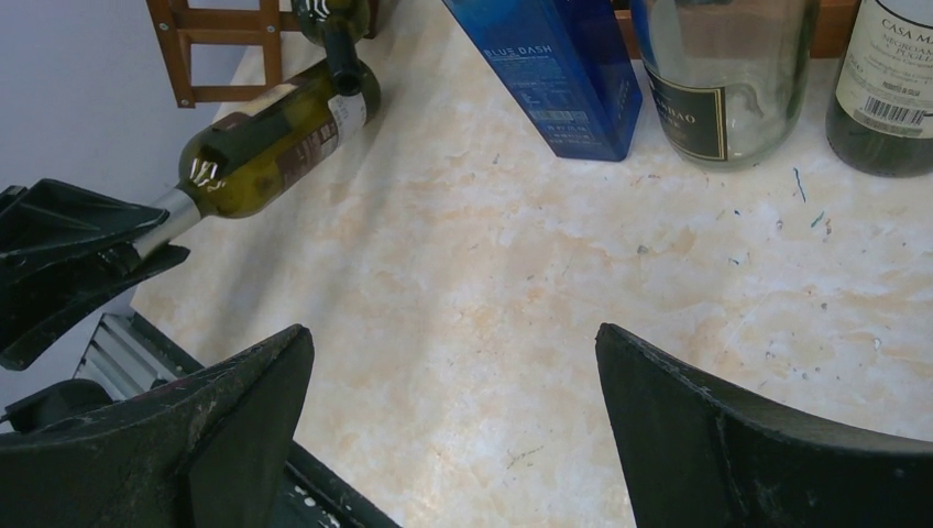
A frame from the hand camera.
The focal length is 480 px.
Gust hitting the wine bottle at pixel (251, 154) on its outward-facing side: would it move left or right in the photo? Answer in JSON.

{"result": "right"}

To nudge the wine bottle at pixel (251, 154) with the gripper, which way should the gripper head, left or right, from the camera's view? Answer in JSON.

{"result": "left"}

